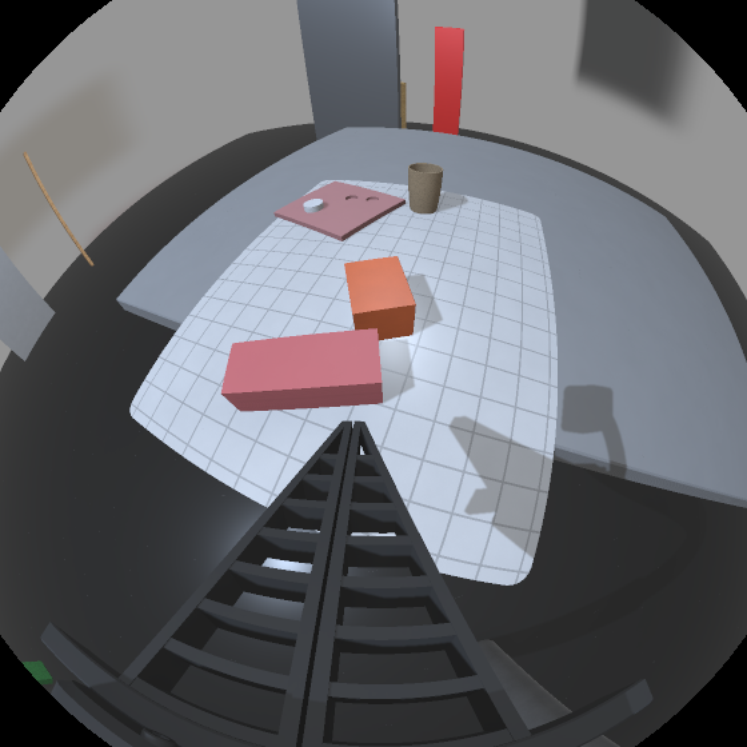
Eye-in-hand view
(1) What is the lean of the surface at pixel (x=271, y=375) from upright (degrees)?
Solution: 90
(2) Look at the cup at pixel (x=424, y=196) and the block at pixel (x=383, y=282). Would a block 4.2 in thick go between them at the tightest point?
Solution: Yes
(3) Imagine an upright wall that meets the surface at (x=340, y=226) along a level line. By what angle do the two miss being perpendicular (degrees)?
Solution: 0
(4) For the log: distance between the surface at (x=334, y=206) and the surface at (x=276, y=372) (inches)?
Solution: 11.4
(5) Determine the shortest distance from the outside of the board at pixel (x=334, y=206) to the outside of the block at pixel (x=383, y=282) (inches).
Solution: 3.8
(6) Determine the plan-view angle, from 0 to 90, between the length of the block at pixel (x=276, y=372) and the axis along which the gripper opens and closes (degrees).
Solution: 4
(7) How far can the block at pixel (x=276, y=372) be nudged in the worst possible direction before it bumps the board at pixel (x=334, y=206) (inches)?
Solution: 6.6
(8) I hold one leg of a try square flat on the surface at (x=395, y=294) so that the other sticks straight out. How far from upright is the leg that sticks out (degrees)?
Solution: 0
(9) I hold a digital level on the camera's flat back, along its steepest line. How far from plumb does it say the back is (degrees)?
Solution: 60
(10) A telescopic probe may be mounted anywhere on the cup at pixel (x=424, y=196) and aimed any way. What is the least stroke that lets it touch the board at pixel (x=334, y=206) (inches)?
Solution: 0.3
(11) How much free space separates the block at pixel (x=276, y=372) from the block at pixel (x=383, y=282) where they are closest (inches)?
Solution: 0.4
